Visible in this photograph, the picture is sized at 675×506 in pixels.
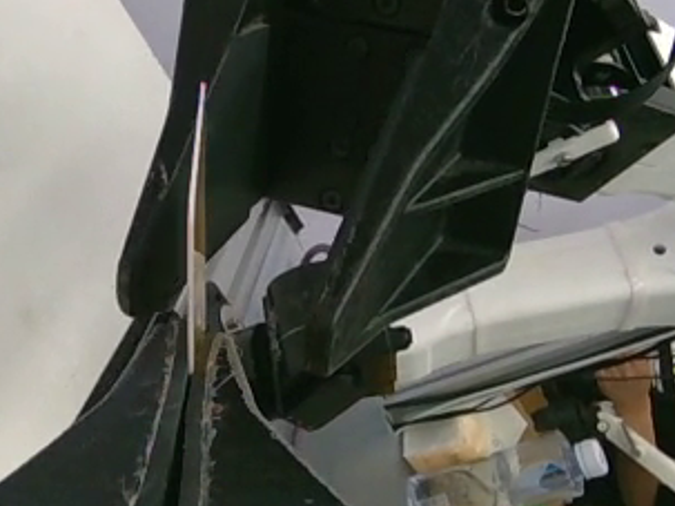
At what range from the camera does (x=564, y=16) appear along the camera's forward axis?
194mm

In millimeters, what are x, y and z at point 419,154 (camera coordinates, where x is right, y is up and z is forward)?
(15, 19, 172)

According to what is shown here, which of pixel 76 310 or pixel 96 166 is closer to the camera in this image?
pixel 76 310

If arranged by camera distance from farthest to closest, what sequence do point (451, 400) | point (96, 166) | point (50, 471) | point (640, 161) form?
point (451, 400), point (96, 166), point (640, 161), point (50, 471)

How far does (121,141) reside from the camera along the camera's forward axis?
627mm

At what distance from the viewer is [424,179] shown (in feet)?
0.60

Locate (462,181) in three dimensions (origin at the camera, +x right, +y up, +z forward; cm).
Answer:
(2.7, 1.6, 19.9)

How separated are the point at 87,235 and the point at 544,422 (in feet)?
1.71

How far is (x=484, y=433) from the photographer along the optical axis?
862 mm

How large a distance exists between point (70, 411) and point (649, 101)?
32.3cm

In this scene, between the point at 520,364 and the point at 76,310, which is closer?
the point at 76,310

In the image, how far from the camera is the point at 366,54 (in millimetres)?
215

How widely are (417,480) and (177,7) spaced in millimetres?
500

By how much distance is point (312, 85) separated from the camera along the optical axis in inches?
8.75

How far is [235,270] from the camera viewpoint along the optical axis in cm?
69.1

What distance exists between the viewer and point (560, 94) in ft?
1.01

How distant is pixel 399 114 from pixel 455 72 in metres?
0.01

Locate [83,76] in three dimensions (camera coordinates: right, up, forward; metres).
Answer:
(-0.182, 0.126, 0.610)

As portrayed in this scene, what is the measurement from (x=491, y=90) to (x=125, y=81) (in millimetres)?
513

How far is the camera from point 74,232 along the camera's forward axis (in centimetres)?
52.8

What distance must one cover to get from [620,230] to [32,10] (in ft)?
1.32

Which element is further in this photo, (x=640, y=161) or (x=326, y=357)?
(x=640, y=161)

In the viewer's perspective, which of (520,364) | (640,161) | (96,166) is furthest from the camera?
(520,364)
